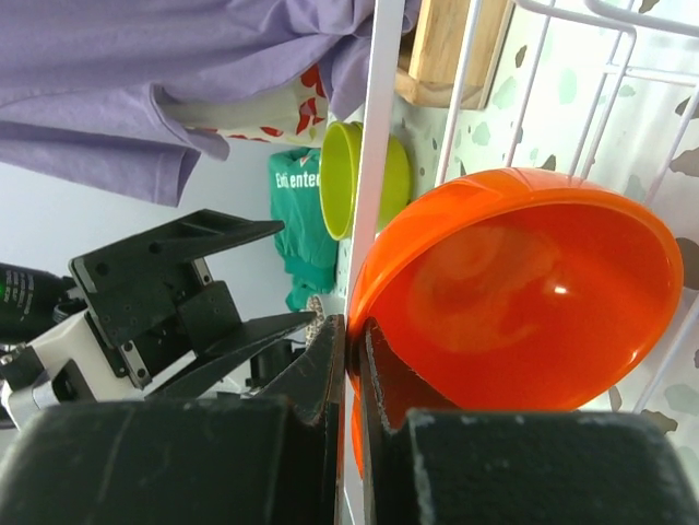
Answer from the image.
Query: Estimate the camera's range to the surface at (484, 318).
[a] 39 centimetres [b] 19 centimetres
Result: [b] 19 centimetres
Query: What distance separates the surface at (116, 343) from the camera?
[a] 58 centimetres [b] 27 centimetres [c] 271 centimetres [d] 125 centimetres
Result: [b] 27 centimetres
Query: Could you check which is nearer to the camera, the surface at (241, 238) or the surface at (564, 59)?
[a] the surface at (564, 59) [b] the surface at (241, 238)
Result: [a] the surface at (564, 59)
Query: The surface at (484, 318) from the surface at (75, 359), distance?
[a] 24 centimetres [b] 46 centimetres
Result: [a] 24 centimetres
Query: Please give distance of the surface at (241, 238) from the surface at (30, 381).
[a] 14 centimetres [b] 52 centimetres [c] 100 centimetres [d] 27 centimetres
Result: [a] 14 centimetres
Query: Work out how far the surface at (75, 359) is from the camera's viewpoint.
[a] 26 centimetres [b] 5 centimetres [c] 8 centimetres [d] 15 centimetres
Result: [a] 26 centimetres
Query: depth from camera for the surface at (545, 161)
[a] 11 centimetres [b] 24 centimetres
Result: [b] 24 centimetres
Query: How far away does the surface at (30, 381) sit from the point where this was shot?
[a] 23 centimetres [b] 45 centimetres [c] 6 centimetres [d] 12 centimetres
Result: [a] 23 centimetres
